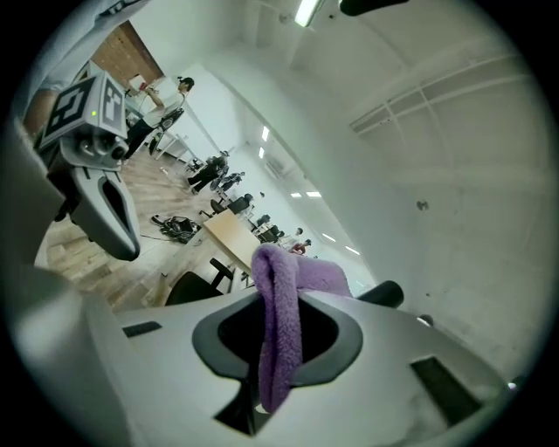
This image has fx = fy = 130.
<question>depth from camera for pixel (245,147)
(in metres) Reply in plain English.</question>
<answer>The camera is separated from pixel (245,147) by 4.891 metres.</answer>
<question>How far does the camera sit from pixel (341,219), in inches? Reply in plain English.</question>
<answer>The distance from the camera to pixel (341,219) is 91.3 inches.</answer>
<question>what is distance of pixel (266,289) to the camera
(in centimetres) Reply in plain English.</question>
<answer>The distance between the lens and pixel (266,289) is 8.2 centimetres.</answer>
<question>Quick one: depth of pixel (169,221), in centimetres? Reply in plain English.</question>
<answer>Looking through the camera, pixel (169,221) is about 151.6 centimetres away.</answer>
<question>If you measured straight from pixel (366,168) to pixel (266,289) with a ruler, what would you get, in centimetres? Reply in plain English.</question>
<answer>As the crow flies, pixel (366,168) to pixel (266,289) is 277.7 centimetres.</answer>
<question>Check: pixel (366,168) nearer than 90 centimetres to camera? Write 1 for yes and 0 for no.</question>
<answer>0</answer>
